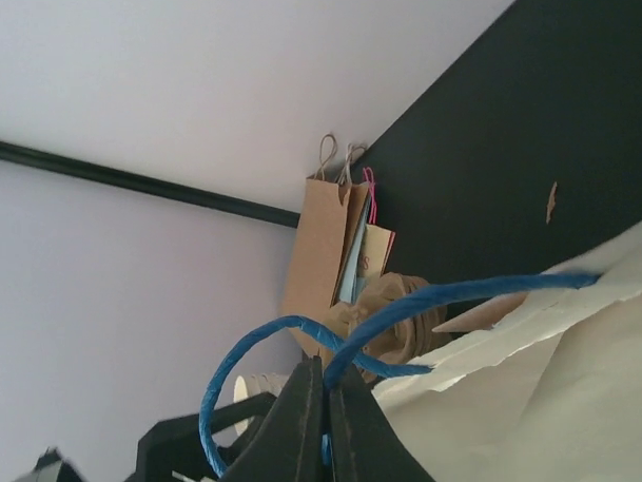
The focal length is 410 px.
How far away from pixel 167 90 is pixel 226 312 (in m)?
0.460

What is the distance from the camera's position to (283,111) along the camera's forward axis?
2.306ft

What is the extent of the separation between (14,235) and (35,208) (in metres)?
0.066

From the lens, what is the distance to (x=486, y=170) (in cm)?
49.0

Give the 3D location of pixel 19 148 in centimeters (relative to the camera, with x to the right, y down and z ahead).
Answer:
(-59.3, -18.2, 79.1)

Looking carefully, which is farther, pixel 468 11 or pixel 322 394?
pixel 468 11

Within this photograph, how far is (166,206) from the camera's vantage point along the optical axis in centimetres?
91.3

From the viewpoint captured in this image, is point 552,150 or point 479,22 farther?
point 479,22

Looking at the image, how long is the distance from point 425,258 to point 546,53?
27.4 cm

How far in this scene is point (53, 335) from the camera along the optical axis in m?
0.725

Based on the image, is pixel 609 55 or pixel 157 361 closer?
pixel 609 55

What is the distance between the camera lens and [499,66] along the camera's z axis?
50.5 centimetres

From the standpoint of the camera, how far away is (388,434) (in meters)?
0.060

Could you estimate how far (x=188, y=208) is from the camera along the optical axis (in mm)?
935

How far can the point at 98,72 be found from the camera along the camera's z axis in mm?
623

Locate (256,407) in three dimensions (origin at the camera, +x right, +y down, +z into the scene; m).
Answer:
(-0.039, 0.100, 0.246)

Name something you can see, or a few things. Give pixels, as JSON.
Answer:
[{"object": "blue bag handle", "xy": [434, 292]}]

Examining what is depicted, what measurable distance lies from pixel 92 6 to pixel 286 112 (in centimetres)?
31.1
